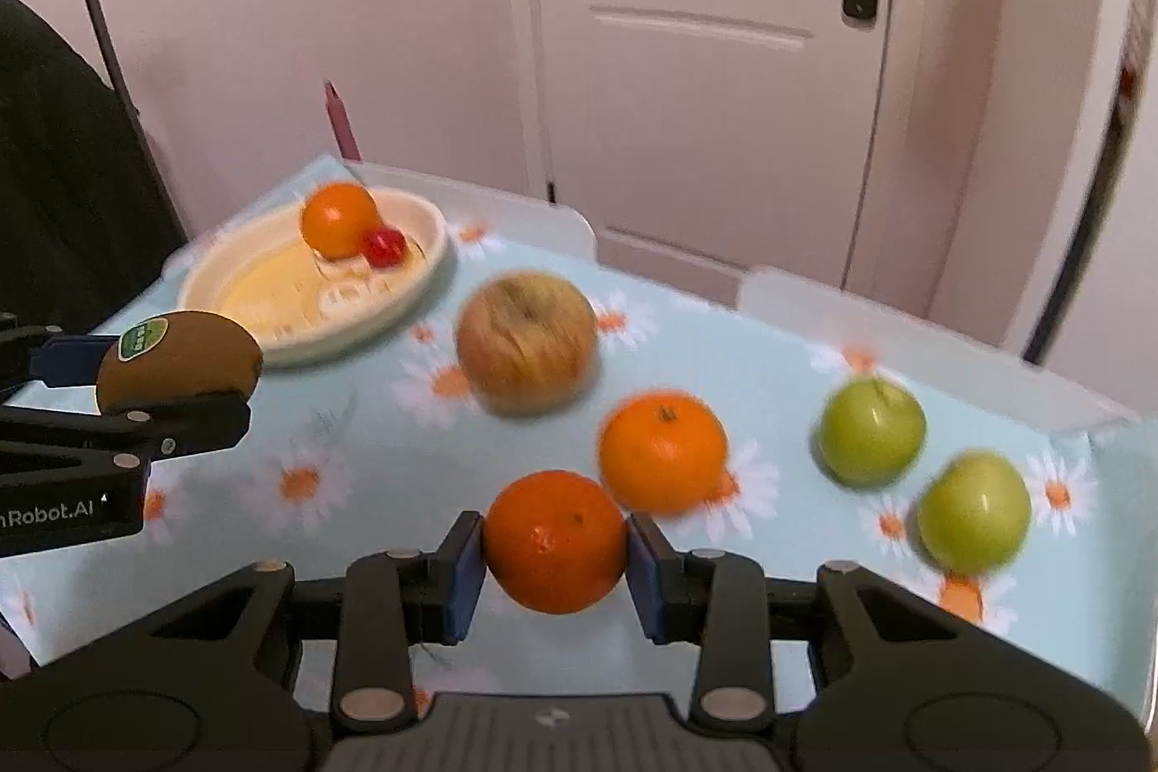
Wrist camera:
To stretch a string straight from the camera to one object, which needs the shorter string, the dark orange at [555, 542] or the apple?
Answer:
the dark orange
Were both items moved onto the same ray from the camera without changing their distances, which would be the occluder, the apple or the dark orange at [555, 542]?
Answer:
the dark orange
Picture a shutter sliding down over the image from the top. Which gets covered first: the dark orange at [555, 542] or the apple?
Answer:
the apple
